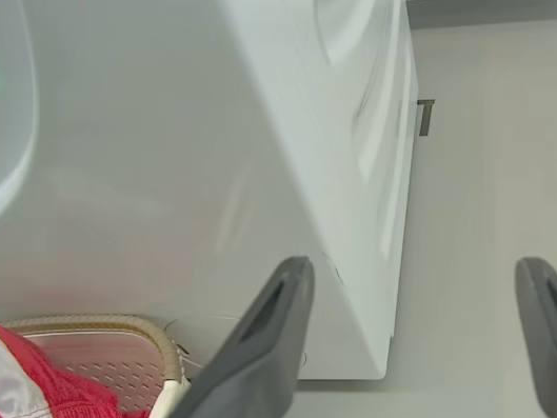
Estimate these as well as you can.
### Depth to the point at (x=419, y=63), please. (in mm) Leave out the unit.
685

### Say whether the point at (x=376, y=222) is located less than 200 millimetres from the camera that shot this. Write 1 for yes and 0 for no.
0

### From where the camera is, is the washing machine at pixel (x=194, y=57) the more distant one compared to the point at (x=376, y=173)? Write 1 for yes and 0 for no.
0

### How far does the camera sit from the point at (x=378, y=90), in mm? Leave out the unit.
381

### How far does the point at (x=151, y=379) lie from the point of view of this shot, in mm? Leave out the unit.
383

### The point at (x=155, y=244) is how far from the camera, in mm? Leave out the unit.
283

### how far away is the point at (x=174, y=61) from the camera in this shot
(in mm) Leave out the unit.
193

